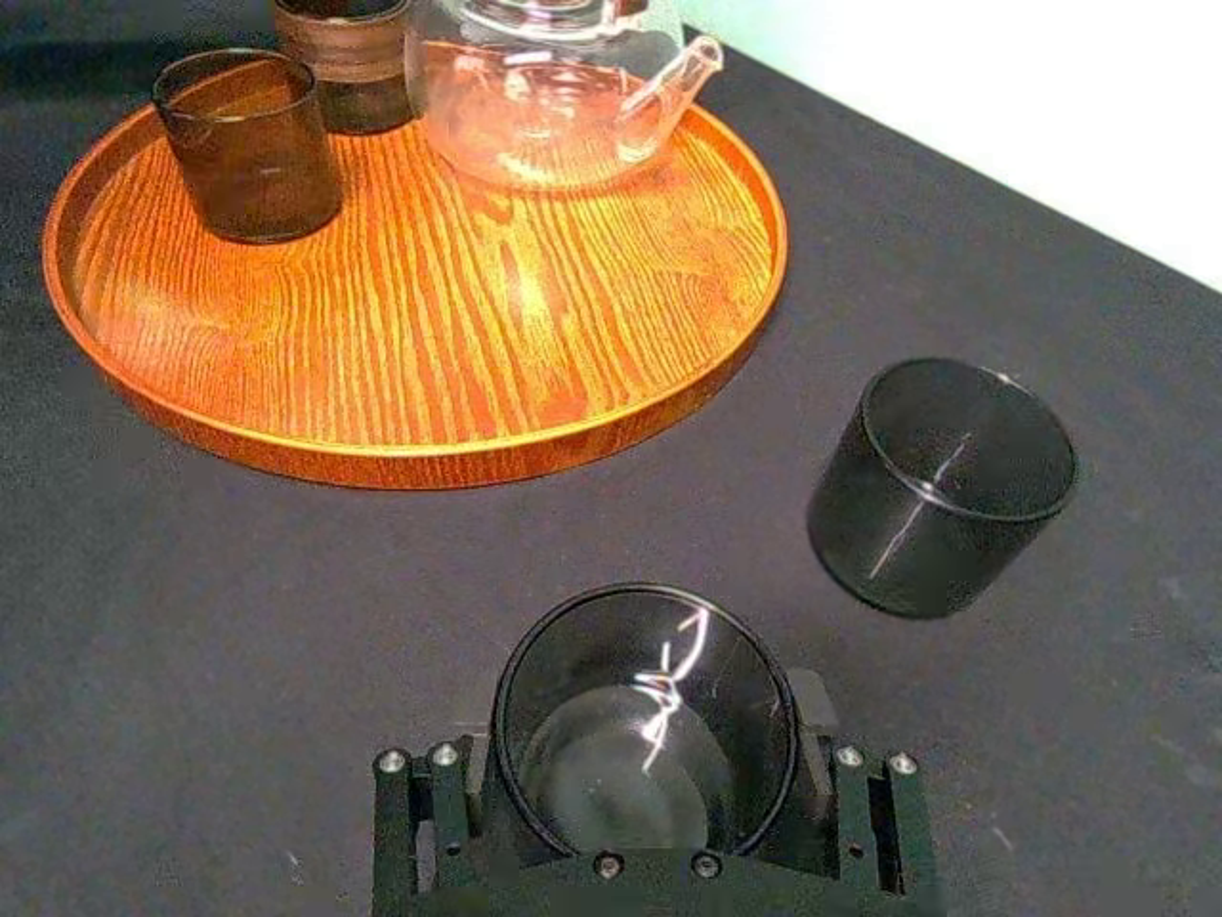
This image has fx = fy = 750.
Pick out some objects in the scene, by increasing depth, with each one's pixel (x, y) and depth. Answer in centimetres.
1. round wooden tray: [445, 329], 31.5 cm
2. clear glass teapot: [533, 94], 34.4 cm

